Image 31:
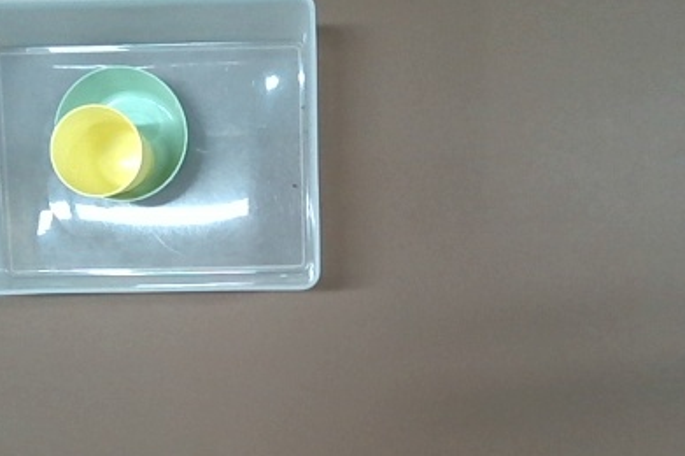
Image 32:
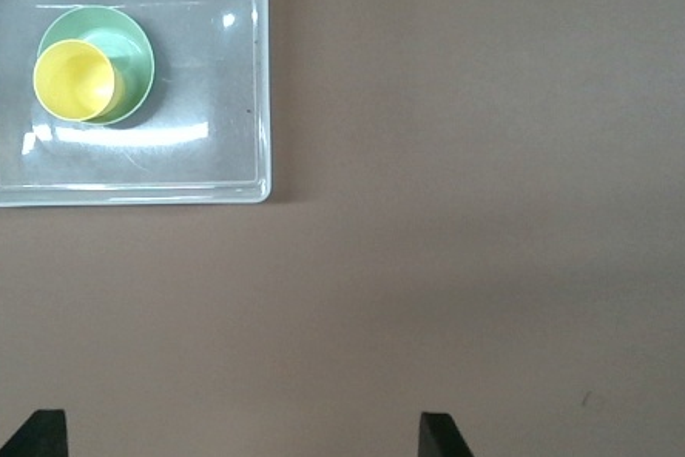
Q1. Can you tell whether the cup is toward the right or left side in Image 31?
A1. left

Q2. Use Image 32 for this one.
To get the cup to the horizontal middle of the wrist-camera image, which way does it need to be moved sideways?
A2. right

